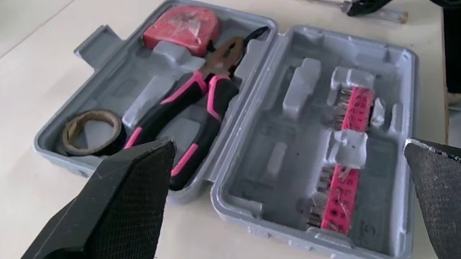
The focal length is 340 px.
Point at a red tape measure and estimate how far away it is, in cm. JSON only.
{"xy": [185, 29], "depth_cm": 30.2}
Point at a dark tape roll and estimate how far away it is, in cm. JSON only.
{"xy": [92, 130], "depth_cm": 24.3}
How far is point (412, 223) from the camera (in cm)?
19.6
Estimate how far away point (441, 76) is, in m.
0.311
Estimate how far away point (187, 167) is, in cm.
21.4
